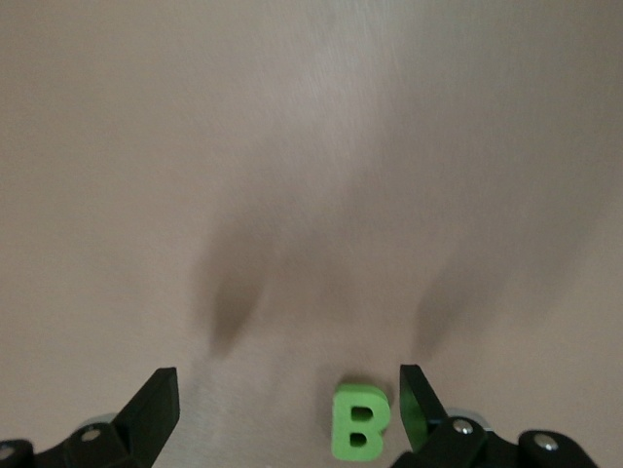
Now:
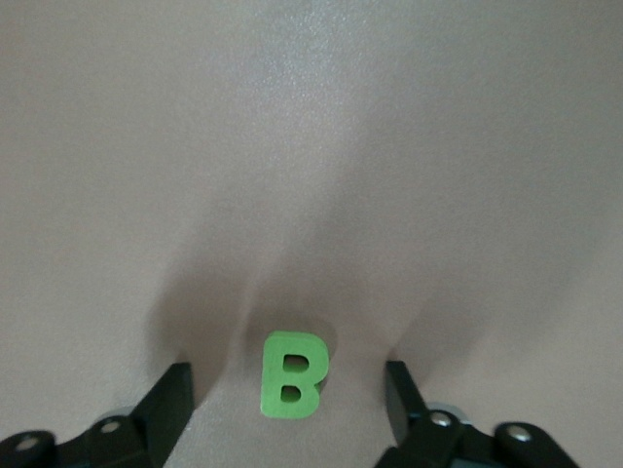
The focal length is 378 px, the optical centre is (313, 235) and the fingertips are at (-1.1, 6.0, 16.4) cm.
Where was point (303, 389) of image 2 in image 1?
[369, 436]
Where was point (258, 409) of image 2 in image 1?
[329, 452]
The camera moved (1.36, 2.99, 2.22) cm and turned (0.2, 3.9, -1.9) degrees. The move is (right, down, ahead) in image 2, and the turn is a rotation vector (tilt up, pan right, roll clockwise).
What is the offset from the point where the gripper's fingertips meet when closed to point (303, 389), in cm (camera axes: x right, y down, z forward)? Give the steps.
In image 1: (369, 436)
Lens distortion: small
Corrected for the turn = (369, 436) rotated by (-0.2, -3.9, 1.9) degrees = (336, 438)
Shift in y = 438 − 389 = 49 px
Pixels from centre = 438 − 235 = 203 px
Depth = (focal length × move down − pixels from centre × move ahead) ÷ shift = (378 × 2.99 − 203 × 2.22) ÷ 49 = (1130.22 − 450.66) ÷ 49 = 679.56 ÷ 49 = 13.9 cm
Right of the camera = (x − centre x) × depth ÷ focal length = (303 − 313) × 13.9 ÷ 378 = -0.4 cm
Down from the camera = (y − centre y) × depth ÷ focal length = (389 − 235) × 13.9 ÷ 378 = 5.7 cm
From the fingertips = (right, down, depth) − fingertips = (-0.4, 5.7, 13.9) − (-1.1, 6.0, 16.4) = (0.7, -0.3, -2.5) cm
If I closed now, would that point be between the fingertips? yes
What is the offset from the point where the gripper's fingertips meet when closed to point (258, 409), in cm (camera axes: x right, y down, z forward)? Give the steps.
In image 1: (329, 452)
Lens distortion: small
Corrected for the turn = (329, 452) rotated by (-0.2, -3.9, 1.9) degrees = (296, 454)
Shift in y = 454 − 409 = 45 px
Pixels from centre = 454 − 235 = 219 px
Depth = (focal length × move down − pixels from centre × move ahead) ÷ shift = (378 × 2.99 − 219 × 2.22) ÷ 45 = (1130.22 − 486.18) ÷ 45 = 644.04 ÷ 45 = 14.3 cm
Right of the camera = (x − centre x) × depth ÷ focal length = (258 − 313) × 14.3 ÷ 378 = -2.1 cm
Down from the camera = (y − centre y) × depth ÷ focal length = (409 − 235) × 14.3 ÷ 378 = 6.6 cm
From the fingertips = (right, down, depth) − fingertips = (-2.1, 6.6, 14.3) − (-1.1, 6.0, 16.4) = (-1.0, 0.6, -2.1) cm
If I closed now, would that point be between the fingertips? yes
